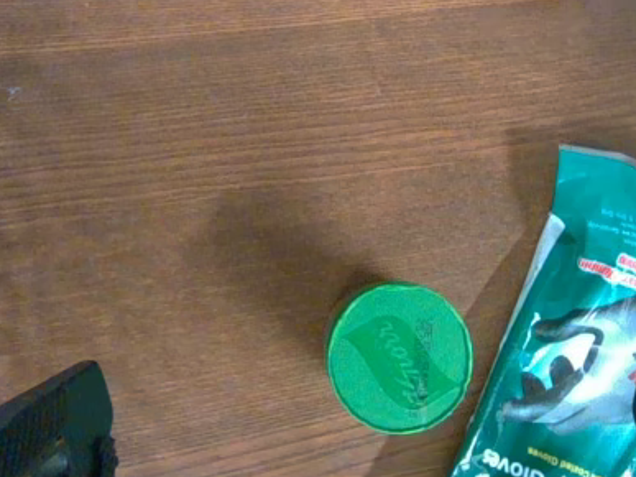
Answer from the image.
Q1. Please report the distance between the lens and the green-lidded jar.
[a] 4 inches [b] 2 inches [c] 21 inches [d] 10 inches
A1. d

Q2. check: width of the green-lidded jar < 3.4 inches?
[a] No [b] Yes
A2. b

